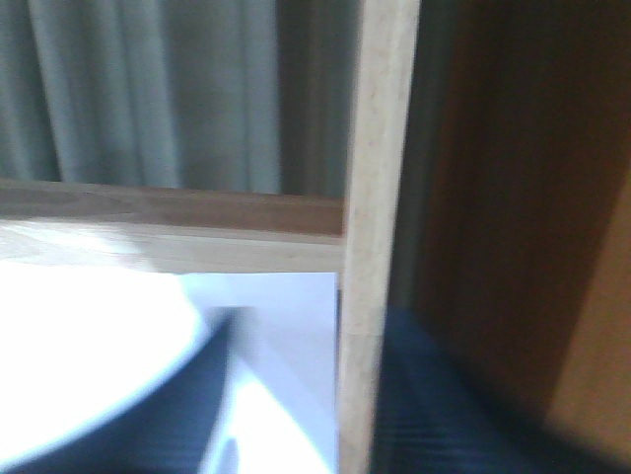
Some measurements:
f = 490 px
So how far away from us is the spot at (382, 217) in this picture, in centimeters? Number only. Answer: 9.4
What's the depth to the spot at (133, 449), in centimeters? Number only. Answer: 6.7
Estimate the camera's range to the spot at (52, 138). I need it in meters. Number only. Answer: 0.590
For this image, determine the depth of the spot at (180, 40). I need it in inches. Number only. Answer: 20.8
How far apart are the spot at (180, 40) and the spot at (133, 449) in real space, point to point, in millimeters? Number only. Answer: 527
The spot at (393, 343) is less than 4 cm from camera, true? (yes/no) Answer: no
